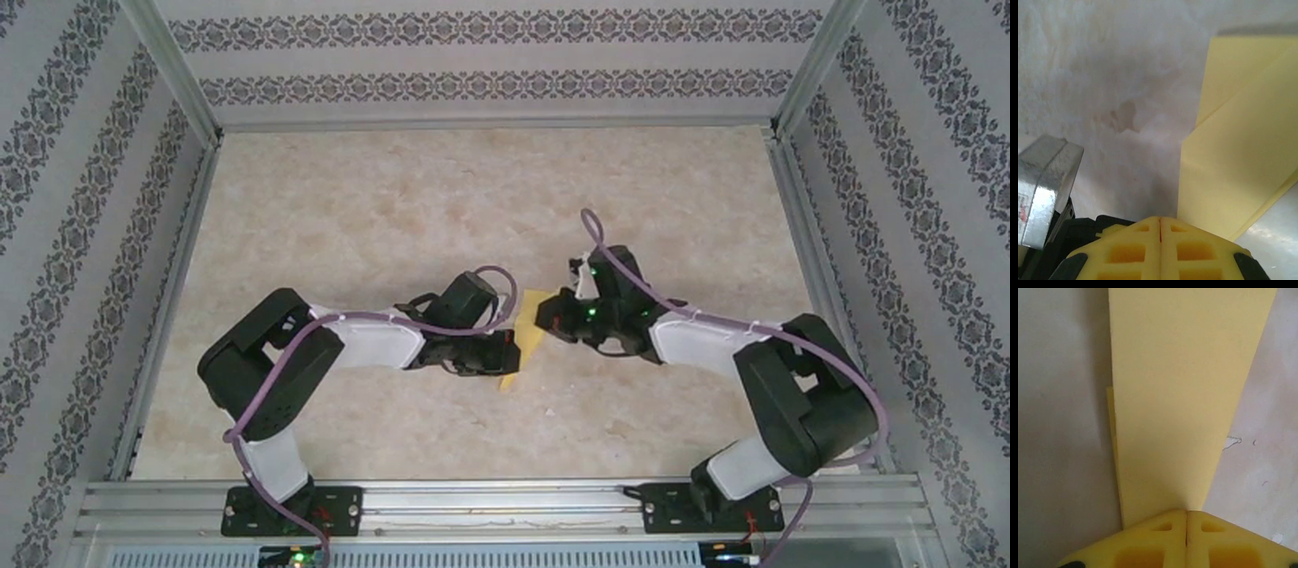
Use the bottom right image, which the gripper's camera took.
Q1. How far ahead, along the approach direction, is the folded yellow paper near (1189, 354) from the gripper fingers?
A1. 0.4 in

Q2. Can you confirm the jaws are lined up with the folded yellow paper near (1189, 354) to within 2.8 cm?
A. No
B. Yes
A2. A.

